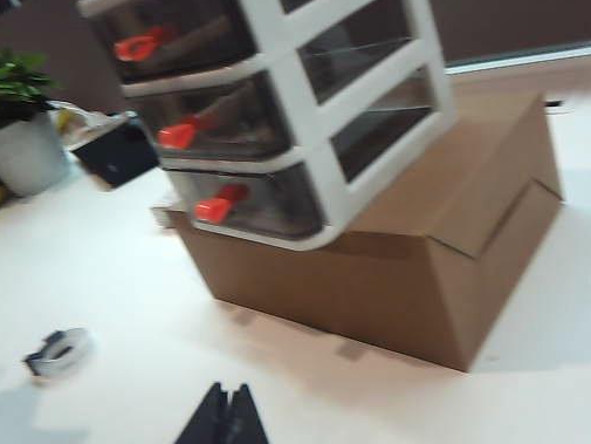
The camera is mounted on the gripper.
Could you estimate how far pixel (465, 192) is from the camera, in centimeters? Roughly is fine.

29 cm

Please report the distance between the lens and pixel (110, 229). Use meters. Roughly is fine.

0.71 m

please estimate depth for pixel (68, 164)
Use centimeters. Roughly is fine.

108 cm

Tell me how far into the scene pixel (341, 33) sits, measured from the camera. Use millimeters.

337 mm

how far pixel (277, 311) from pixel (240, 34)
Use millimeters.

226 mm

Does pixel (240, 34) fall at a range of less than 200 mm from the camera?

No

